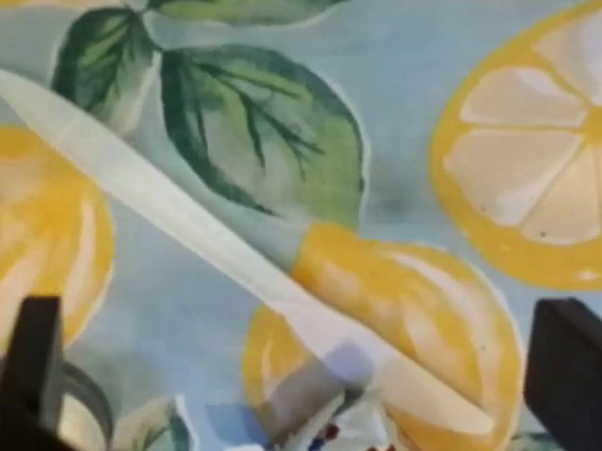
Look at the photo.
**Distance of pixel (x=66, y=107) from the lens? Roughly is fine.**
0.19 m.

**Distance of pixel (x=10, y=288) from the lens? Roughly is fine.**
0.21 m.

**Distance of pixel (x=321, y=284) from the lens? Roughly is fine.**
0.22 m.

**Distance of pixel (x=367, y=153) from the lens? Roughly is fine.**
0.20 m.

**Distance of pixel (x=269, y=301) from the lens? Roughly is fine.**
0.22 m.

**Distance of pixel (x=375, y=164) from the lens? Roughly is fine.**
0.21 m.

